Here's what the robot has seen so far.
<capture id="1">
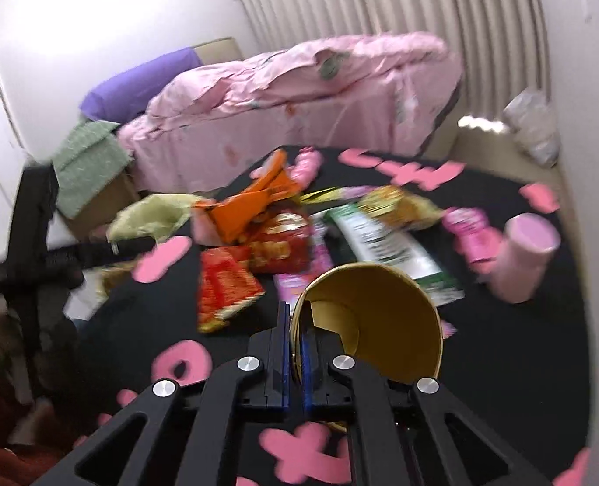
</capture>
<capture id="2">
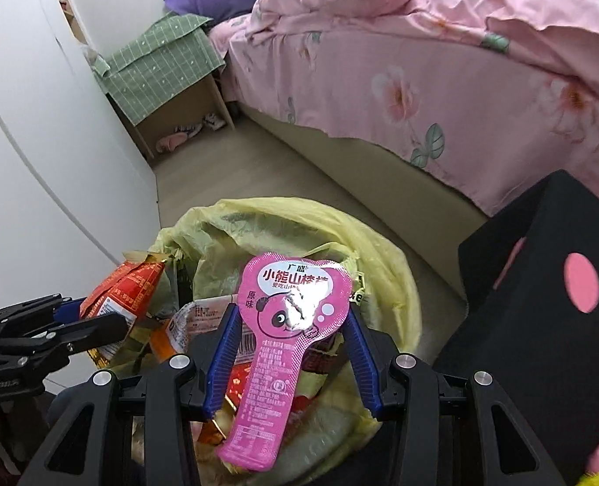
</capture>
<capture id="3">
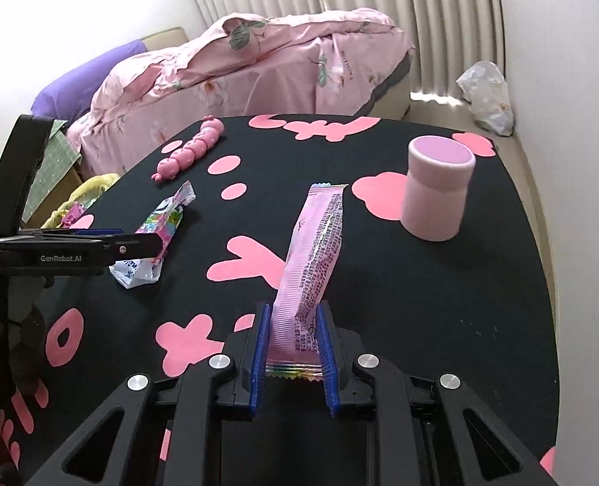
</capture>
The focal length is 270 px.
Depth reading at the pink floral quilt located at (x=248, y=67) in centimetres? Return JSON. {"estimate_cm": 45.7}
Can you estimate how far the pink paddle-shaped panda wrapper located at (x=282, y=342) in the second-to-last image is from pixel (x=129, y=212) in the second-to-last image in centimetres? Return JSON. {"estimate_cm": 94.1}
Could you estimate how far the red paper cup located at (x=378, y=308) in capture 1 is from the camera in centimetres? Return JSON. {"estimate_cm": 14.1}
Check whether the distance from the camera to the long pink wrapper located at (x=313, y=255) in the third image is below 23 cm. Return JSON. {"estimate": true}
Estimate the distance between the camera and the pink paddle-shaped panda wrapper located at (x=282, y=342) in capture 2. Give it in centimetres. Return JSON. {"estimate_cm": 10.3}
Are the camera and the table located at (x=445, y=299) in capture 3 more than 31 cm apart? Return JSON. {"estimate": false}
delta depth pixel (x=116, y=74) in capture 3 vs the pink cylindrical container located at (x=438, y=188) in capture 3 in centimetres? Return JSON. {"estimate_cm": 43.7}
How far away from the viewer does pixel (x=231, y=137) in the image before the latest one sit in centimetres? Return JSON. {"estimate_cm": 146.5}
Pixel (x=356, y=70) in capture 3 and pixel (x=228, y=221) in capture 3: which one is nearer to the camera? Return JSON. {"estimate": "pixel (x=228, y=221) in capture 3"}
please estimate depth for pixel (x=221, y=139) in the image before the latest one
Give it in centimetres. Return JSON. {"estimate_cm": 148.7}
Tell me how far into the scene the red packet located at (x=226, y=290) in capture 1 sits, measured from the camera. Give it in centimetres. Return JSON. {"estimate_cm": 23.0}
